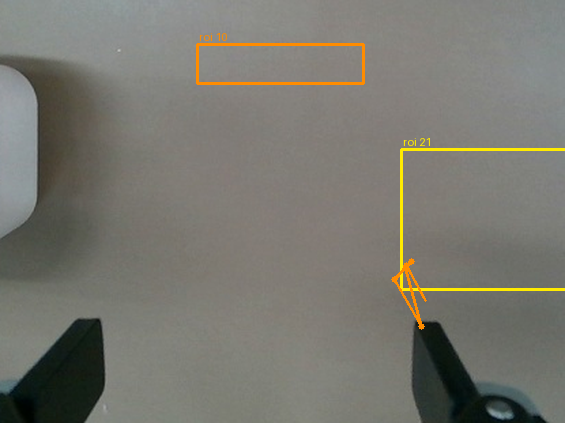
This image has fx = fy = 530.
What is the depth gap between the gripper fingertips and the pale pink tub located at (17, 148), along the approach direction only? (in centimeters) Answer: 35.8cm
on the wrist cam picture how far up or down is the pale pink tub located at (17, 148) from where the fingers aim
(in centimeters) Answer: up by 1.3cm
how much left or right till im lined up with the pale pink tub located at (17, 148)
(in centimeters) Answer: left by 26.3cm
